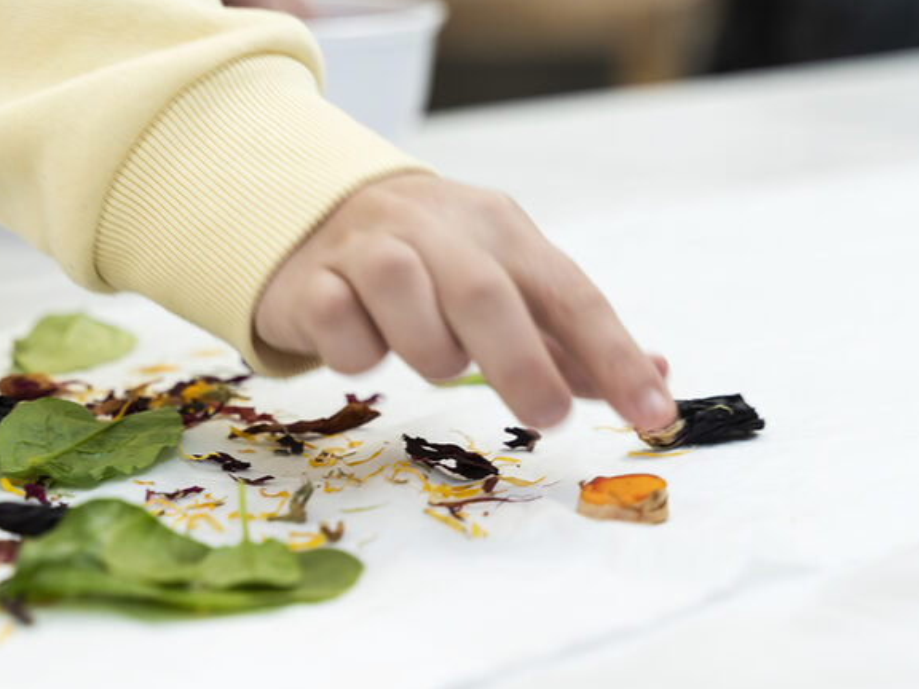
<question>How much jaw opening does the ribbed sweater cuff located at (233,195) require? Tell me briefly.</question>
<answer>I'd put it at 8.0 centimeters.</answer>
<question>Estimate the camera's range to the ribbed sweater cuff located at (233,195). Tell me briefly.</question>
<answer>Around 67.4 centimeters.</answer>
